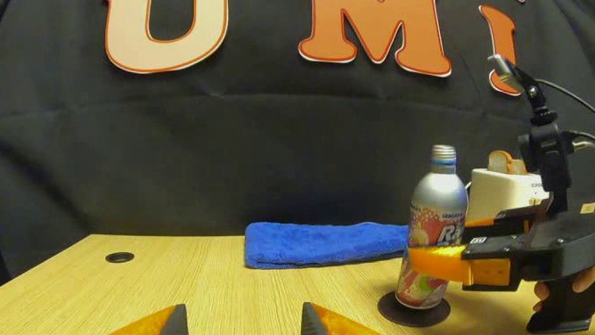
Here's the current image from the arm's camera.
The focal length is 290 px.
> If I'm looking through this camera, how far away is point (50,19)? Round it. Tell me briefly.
The camera sees point (50,19) at a depth of 40 centimeters.
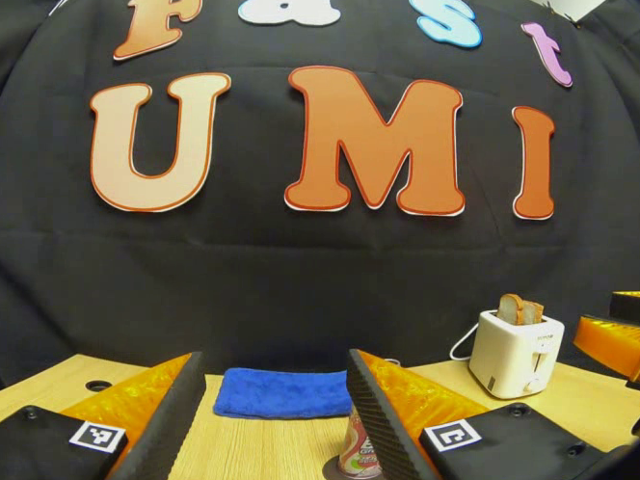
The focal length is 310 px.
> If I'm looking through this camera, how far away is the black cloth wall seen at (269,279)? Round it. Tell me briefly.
The camera sees the black cloth wall seen at (269,279) at a depth of 57 centimeters.
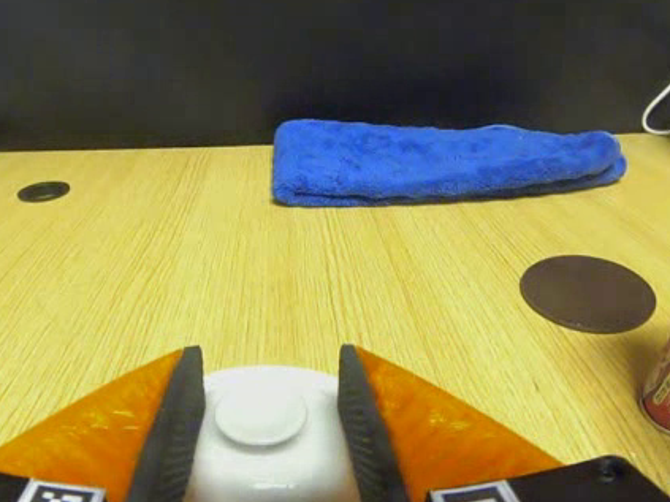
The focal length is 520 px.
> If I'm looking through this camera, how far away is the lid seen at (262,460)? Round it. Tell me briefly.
The camera sees the lid seen at (262,460) at a depth of 13 centimeters.
